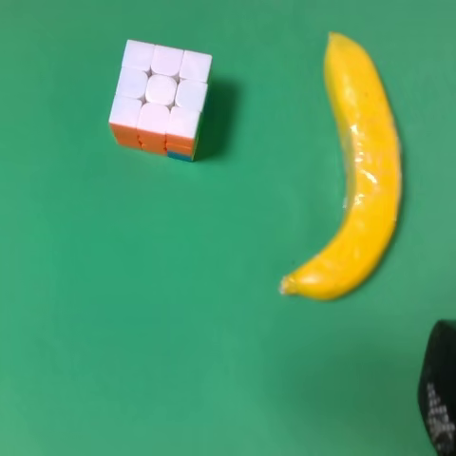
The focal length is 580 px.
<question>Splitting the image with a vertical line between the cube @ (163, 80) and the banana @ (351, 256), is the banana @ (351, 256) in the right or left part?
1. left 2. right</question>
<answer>2. right</answer>
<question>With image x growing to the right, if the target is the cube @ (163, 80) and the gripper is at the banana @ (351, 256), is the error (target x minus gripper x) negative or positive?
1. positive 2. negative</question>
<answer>2. negative</answer>
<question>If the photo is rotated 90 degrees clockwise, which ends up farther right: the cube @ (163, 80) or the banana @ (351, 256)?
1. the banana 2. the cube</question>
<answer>2. the cube</answer>
